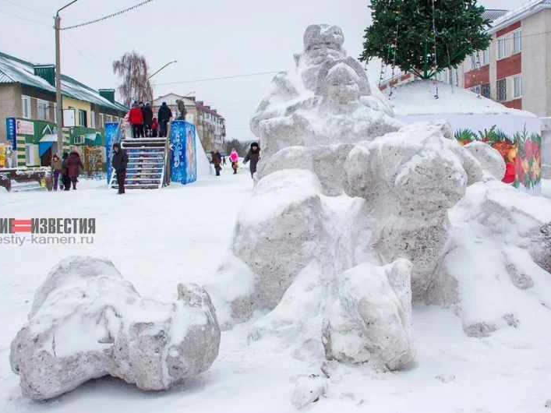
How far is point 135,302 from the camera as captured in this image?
10.3 feet

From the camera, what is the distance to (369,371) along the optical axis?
3040 millimetres

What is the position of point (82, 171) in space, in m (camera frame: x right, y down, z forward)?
(-9.64, -1.73, 28.53)

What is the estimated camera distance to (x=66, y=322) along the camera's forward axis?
9.86ft

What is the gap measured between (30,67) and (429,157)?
35.9 meters

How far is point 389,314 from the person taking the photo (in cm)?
301

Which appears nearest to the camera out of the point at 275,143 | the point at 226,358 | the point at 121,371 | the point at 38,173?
the point at 121,371

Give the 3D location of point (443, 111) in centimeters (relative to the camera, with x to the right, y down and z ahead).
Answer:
(398, -225, 1313)

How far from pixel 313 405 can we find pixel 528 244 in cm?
220

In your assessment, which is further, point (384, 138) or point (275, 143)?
point (275, 143)

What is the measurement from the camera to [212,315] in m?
3.15

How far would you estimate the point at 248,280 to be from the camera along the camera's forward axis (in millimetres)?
4153

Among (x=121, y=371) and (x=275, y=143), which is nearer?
(x=121, y=371)

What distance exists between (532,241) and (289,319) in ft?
6.08

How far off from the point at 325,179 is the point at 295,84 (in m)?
2.41

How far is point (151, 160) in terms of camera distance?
717 inches

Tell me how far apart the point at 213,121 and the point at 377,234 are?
72.3 metres

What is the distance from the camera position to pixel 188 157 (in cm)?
1940

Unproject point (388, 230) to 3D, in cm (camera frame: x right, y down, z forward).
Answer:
(78, 16, 382)

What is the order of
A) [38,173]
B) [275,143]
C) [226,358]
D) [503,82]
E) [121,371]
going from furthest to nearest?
[503,82] > [38,173] > [275,143] > [226,358] > [121,371]

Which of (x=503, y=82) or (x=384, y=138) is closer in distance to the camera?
(x=384, y=138)

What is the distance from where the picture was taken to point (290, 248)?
4.10 metres

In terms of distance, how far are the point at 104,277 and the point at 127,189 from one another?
1381 centimetres
